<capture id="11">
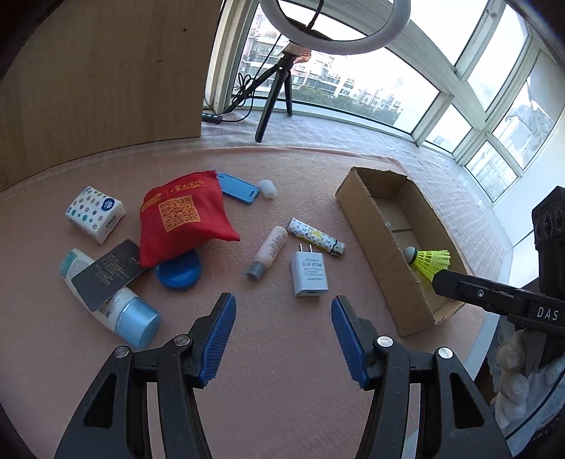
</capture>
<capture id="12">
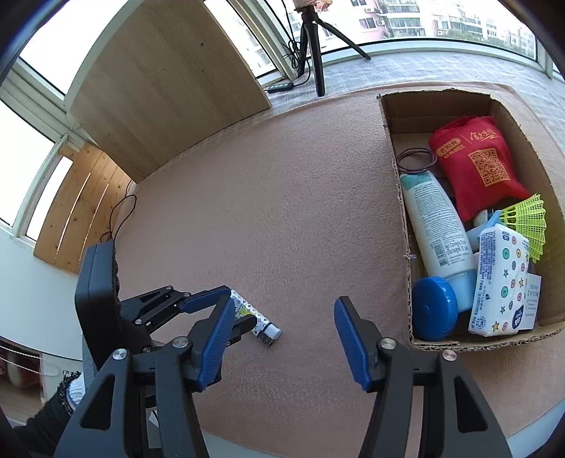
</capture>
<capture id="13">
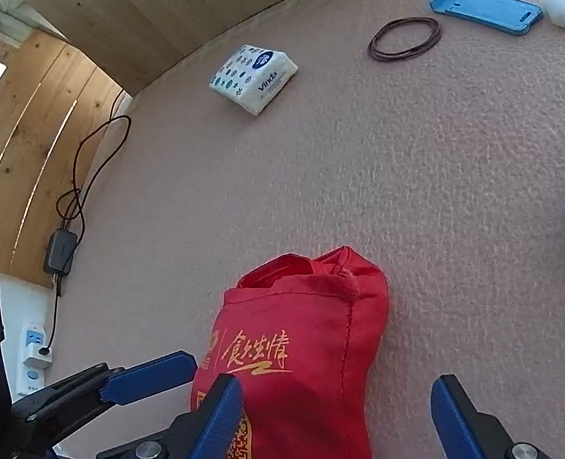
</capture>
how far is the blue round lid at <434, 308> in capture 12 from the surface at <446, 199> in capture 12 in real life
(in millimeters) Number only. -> 101
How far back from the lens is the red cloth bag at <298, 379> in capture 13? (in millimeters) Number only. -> 123
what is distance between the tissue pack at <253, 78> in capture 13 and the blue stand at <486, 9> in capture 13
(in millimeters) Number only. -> 179
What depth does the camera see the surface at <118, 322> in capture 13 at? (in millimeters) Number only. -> 322
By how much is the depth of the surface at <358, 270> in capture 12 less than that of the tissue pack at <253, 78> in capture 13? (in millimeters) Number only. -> 58
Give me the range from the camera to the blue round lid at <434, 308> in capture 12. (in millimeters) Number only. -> 124
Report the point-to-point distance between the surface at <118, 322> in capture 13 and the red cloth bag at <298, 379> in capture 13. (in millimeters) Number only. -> 265
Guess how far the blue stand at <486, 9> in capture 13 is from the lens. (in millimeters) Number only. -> 180
